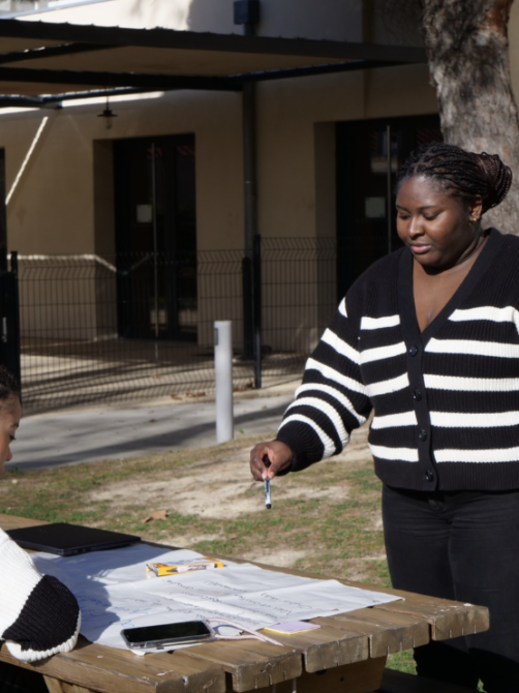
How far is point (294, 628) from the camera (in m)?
2.74
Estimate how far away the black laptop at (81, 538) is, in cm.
370.5
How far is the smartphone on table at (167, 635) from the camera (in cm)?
266.8
